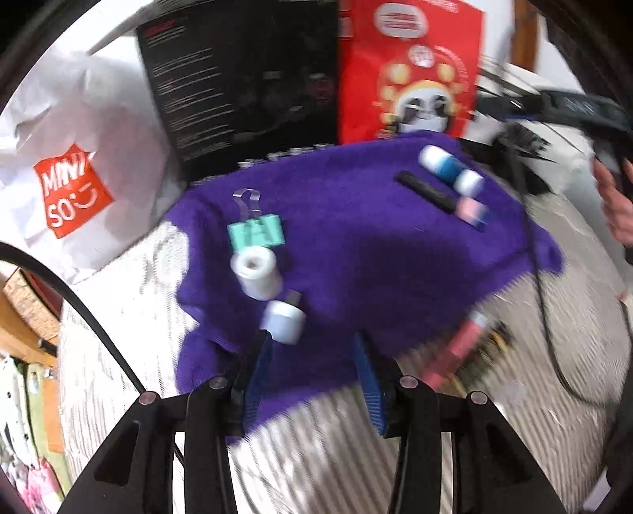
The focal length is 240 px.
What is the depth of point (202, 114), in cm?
19.6
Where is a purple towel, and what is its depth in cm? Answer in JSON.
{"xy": [374, 257], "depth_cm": 20.1}
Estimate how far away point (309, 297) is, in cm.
18.4
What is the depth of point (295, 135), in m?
0.26
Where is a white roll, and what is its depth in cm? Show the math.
Position in the image: (253, 266)
Edges: (240, 282), (276, 264)
Size in pixels = √((276 - 240)² + (282 - 264)²) = 40 px
Physical size ≈ 2.9 cm
Distance = focal length · physical size / size in pixels = 240 · 2.9 / 40 = 17.4 cm
